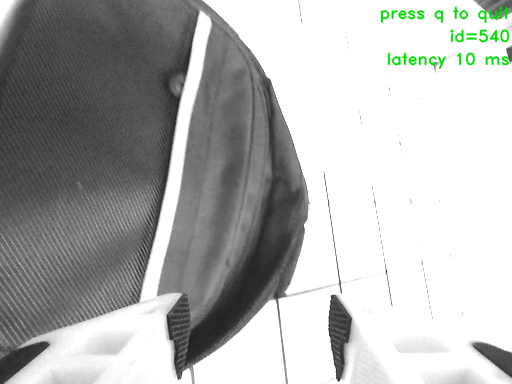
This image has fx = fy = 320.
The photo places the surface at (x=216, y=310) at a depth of 235 mm.
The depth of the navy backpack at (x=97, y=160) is 183 mm.
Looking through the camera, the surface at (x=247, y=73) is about 258 mm away.
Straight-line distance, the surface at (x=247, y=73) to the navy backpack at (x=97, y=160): 139 mm.
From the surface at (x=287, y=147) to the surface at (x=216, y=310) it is 150 mm.
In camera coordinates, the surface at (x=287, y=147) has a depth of 287 mm.
